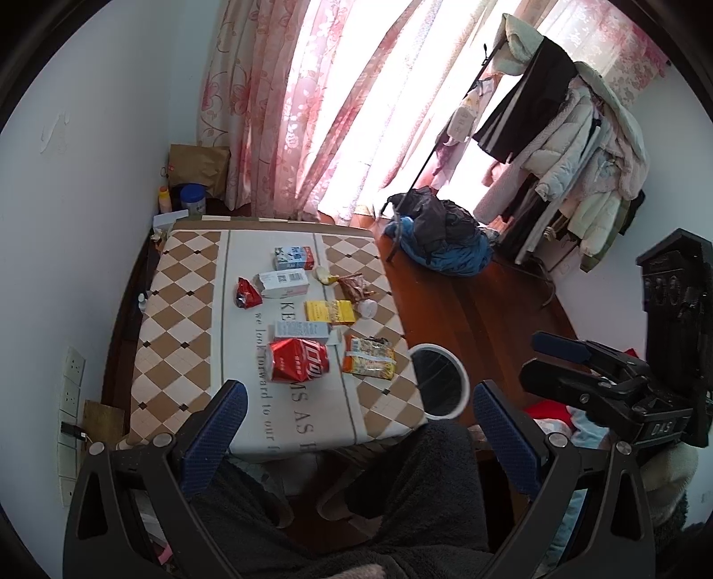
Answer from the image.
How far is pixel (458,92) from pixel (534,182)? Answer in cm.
Approximately 62.9 centimetres
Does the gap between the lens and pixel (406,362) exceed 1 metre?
No
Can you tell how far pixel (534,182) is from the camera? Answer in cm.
Approximately 114.9 centimetres
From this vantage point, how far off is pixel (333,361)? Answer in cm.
Approximately 51.5 centimetres
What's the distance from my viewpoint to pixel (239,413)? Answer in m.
Approximately 0.100 metres
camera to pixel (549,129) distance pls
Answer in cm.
Approximately 78.7 centimetres
